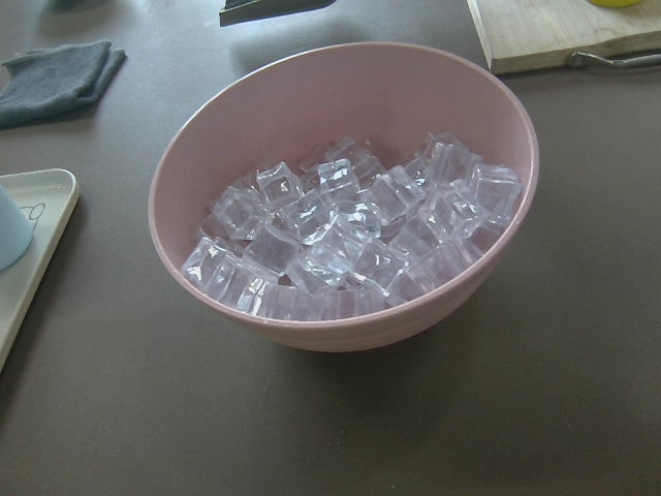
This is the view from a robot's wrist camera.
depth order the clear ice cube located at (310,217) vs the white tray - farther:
the white tray
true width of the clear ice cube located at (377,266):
0.021 meters
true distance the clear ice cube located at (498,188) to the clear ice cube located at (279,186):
0.120 meters
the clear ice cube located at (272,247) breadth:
0.020 meters
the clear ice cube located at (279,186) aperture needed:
0.024 meters
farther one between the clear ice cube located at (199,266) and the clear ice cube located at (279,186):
the clear ice cube located at (279,186)
